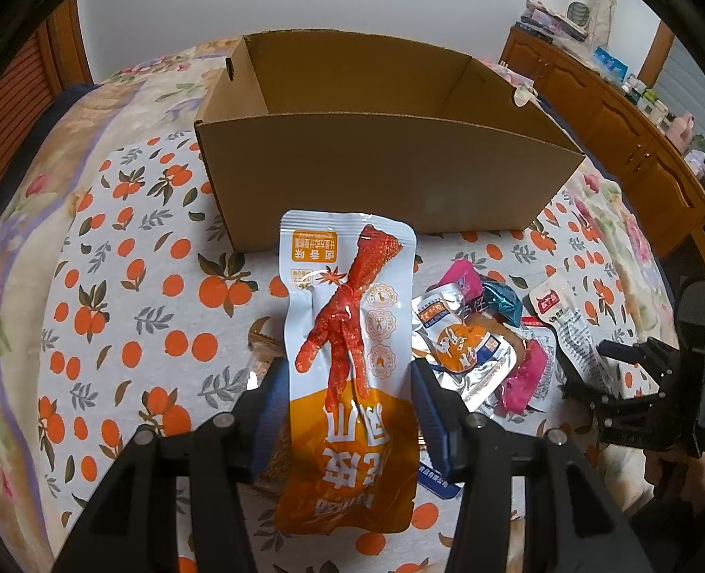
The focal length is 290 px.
Operator: Tell me how far it is between the chicken-foot snack pouch at 349,354 and the open cardboard box at 377,178. In millimetres, please. A rough figure will do.
Robot: 113 millimetres
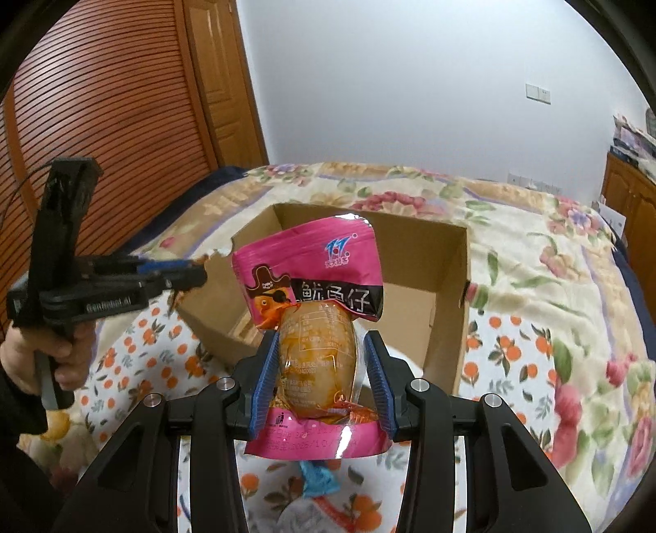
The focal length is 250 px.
Operator: Tell me how far it is between the blue candy at 318,480 and the pink squid snack pouch at 316,324. In millimetres, please. A rough figure will do.
Robot: 200 millimetres
